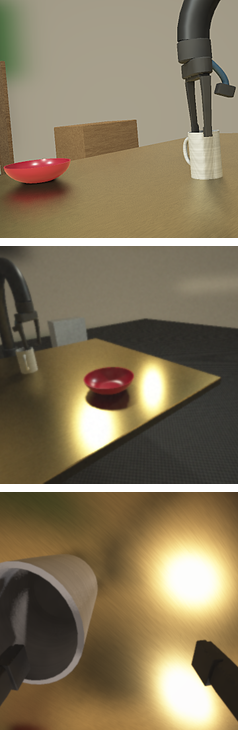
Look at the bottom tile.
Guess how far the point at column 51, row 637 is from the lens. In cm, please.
14.0cm
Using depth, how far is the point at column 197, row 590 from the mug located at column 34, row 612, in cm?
17.1cm
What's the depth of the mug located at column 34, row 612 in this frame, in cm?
15.7cm
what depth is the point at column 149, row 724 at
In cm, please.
25.6cm
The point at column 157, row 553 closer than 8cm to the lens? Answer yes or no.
no
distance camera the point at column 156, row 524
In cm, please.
15.8cm
